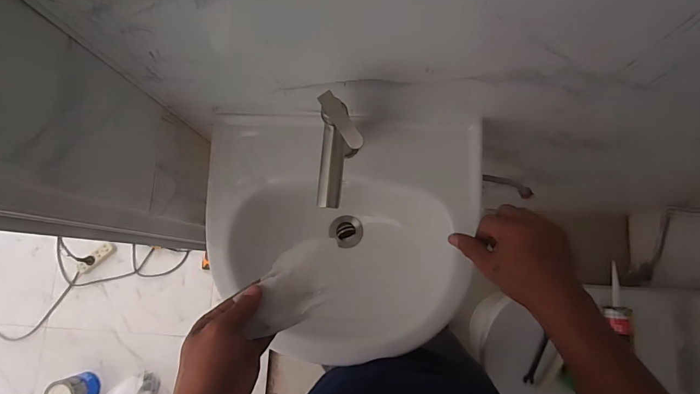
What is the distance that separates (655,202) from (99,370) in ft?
6.85

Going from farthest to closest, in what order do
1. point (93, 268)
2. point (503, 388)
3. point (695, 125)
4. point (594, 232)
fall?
point (93, 268) → point (594, 232) → point (695, 125) → point (503, 388)

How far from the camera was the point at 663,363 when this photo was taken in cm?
98.0

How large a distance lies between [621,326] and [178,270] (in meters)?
1.40

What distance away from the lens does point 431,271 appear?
0.59 meters

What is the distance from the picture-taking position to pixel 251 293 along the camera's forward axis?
395 mm

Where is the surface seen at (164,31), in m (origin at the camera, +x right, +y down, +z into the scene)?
(-0.193, -0.172, 0.405)

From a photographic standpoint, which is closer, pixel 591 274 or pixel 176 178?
pixel 176 178

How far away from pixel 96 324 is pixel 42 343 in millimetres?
243

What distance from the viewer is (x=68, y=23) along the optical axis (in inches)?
15.80

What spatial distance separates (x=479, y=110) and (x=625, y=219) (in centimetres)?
117.1

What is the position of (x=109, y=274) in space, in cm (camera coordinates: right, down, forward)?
(-97.8, 31.6, 157.0)

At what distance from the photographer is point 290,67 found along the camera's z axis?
49.7cm

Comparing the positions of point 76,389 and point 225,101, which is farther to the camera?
point 76,389

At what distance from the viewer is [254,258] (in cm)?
61.8

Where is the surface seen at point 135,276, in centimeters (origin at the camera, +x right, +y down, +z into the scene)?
(-85.0, 31.7, 153.2)

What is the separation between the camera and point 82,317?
1.53m

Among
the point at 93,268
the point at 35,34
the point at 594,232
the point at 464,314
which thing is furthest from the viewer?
the point at 93,268

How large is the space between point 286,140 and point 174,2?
283 mm

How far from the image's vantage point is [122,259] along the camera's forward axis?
1559mm

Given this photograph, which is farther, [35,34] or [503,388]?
[503,388]

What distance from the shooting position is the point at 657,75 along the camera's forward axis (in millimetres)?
452

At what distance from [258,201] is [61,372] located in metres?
1.53
